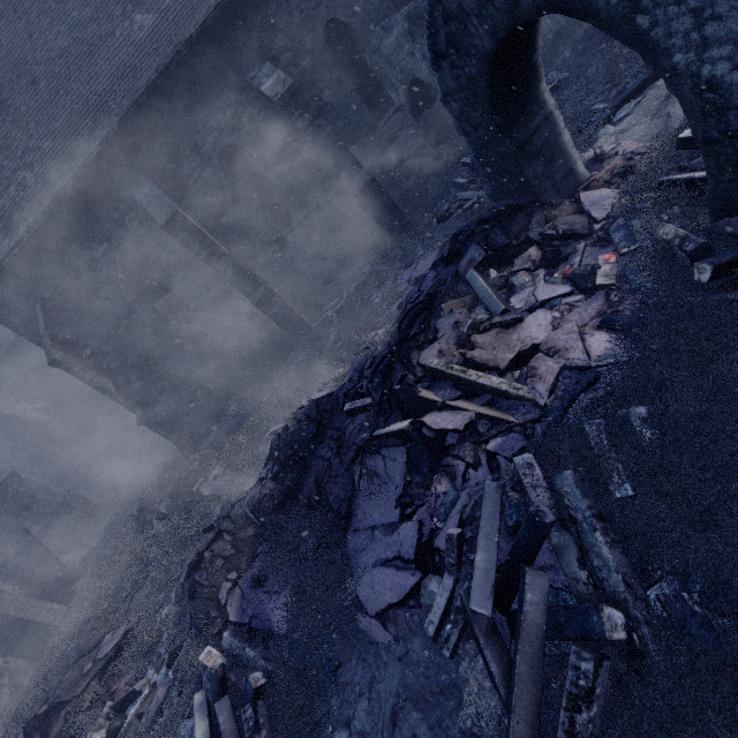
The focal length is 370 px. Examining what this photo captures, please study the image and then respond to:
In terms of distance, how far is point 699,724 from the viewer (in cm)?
208

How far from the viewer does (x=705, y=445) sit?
2.77 m

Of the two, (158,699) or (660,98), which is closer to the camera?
(158,699)

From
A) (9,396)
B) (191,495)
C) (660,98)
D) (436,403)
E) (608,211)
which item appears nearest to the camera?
(436,403)

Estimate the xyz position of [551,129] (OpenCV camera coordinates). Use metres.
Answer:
(2.96, -3.88, 5.98)

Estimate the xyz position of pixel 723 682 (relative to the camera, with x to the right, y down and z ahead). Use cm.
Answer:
(201, 178, 209)

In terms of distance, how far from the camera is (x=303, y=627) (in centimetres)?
451

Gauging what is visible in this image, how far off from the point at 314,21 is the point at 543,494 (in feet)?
40.7

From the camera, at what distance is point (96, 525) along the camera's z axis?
1458cm

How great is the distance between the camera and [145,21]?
922cm

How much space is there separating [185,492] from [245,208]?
8070 mm

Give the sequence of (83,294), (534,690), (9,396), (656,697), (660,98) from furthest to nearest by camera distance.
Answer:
1. (9,396)
2. (83,294)
3. (660,98)
4. (534,690)
5. (656,697)

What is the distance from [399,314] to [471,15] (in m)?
4.48

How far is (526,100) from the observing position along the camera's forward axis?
5.67 m

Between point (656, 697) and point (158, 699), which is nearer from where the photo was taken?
point (656, 697)

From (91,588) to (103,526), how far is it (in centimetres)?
351

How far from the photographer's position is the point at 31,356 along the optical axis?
18.0m

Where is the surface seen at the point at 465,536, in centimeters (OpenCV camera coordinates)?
(104, 181, 398)

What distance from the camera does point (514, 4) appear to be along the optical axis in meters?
3.88

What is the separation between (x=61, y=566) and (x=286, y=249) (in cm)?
1409

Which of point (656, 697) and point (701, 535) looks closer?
point (656, 697)

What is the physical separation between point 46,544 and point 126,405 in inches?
297

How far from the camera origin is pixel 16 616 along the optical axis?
10.4 meters
